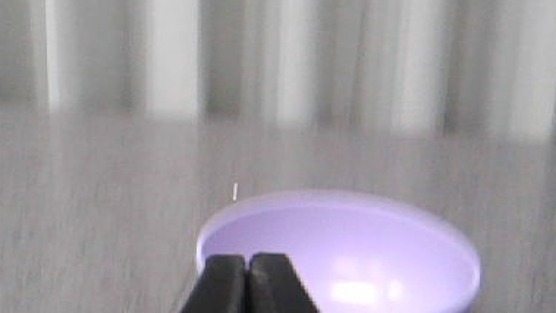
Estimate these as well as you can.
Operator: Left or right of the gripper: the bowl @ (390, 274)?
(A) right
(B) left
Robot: A
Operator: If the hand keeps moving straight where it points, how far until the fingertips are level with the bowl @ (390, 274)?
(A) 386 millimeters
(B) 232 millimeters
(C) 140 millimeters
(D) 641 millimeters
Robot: B
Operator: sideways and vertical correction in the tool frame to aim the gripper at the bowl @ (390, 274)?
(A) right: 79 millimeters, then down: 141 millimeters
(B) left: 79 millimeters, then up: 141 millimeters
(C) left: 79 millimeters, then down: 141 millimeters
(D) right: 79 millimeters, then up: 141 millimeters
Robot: A
